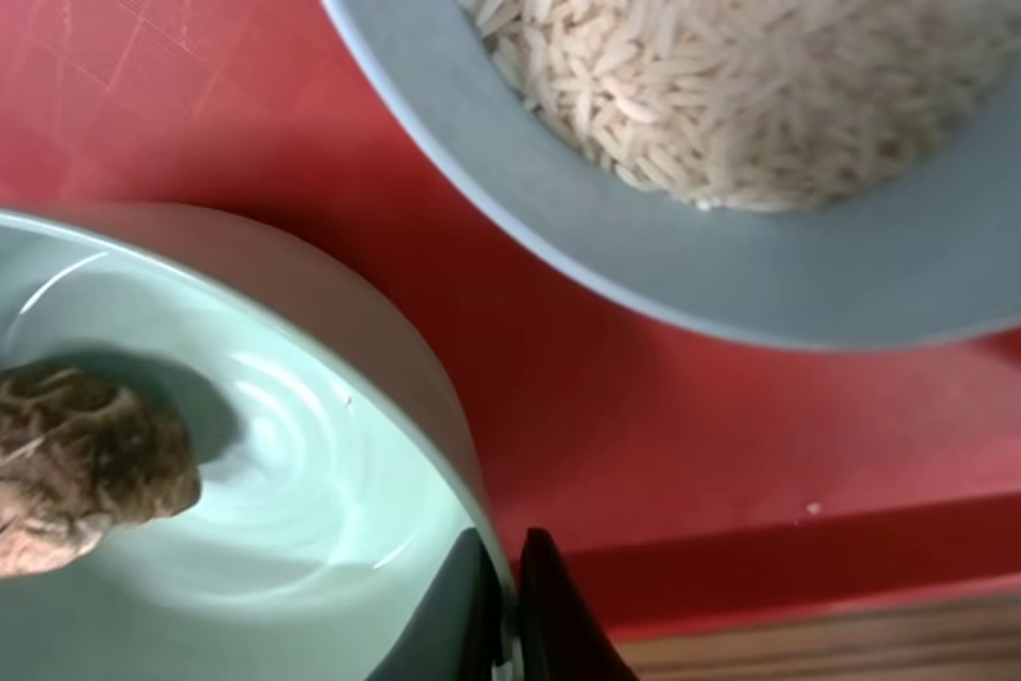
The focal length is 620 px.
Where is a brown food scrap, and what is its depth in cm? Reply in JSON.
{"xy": [36, 464], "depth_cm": 8.4}
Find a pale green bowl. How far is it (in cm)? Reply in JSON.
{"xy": [246, 471], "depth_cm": 11.6}
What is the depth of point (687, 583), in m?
0.14
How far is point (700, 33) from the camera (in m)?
0.08
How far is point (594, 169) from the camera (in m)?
0.09
